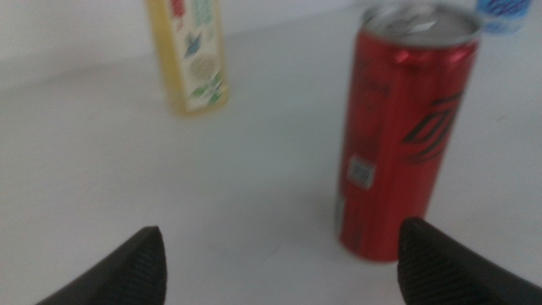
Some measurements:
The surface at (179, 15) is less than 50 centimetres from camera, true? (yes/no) yes
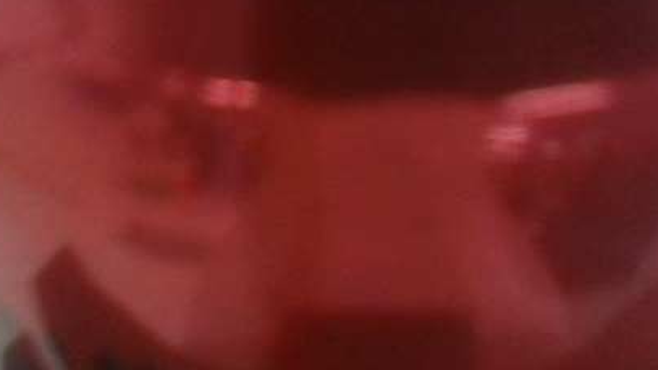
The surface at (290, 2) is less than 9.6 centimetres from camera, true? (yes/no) no
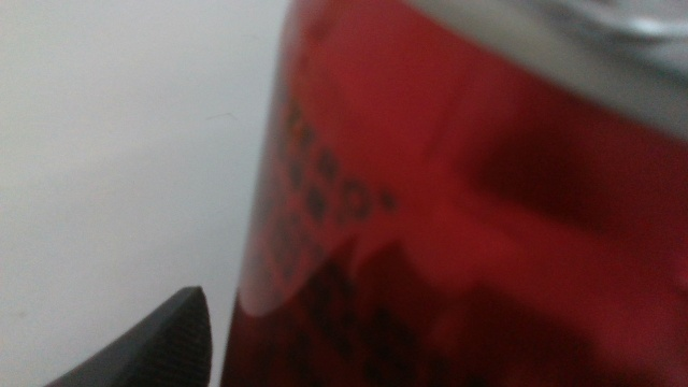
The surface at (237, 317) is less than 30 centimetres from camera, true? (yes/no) yes
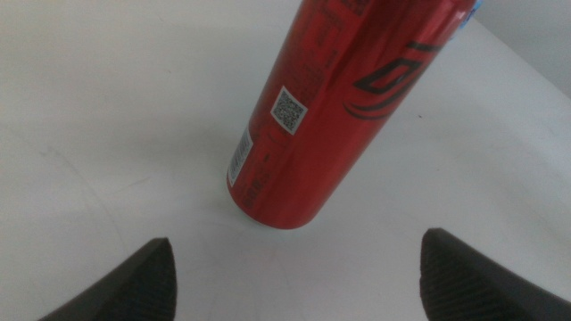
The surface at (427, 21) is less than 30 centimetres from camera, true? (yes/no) yes
